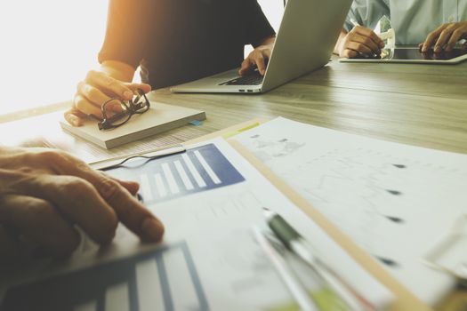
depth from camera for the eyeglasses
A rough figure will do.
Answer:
69 centimetres
